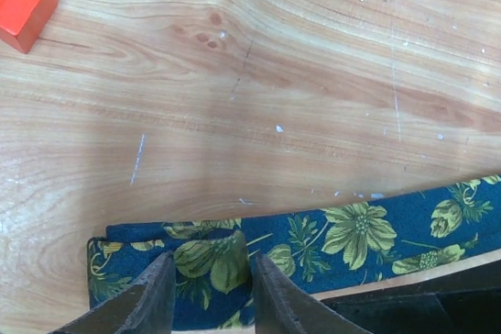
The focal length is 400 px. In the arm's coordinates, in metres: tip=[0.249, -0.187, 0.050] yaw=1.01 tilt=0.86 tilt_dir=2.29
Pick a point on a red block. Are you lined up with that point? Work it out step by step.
Red block: at (12, 15)
Going straight down, the gripper lands at: (208, 259)
Gap right in the picture ~ -0.069 m
Gap up in the picture ~ 0.087 m
Picture right, in the arm's axes = (cos(yaw), sin(yaw)) = (cos(1.01), sin(1.01)) = (0.532, 0.847)
Picture up, in the arm's axes = (-sin(yaw), cos(yaw)) = (-0.847, 0.532)
Move = gap right * picture right + gap up * picture up = -0.069 * (0.532, 0.847) + 0.087 * (-0.847, 0.532) = (-0.110, -0.012) m
Goal = tip + move = (0.249, -0.187) + (-0.110, -0.012) = (0.139, -0.199) m
Length of the move = sqrt((-0.110)**2 + (-0.012)**2) = 0.111 m
Lined up (within 0.02 m)? 0.111 >= 0.02, so no
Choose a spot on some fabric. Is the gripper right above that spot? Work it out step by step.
Fabric: at (341, 247)
Going straight down, the gripper lands at: (208, 259)
Gap right in the picture ~ 0.077 m
Gap up in the picture ~ -0.001 m
Picture right, in the arm's axes = (cos(yaw), sin(yaw)) = (cos(1.01), sin(1.01)) = (0.532, 0.847)
Picture up, in the arm's axes = (-sin(yaw), cos(yaw)) = (-0.847, 0.532)
Move = gap right * picture right + gap up * picture up = 0.077 * (0.532, 0.847) + (-0.001) * (-0.847, 0.532) = (0.042, 0.065) m
Goal = tip + move = (0.249, -0.187) + (0.042, 0.065) = (0.291, -0.122) m
Length of the move = sqrt(0.042**2 + 0.065**2) = 0.077 m
Lined up (within 0.02 m)? 0.077 >= 0.02, so no
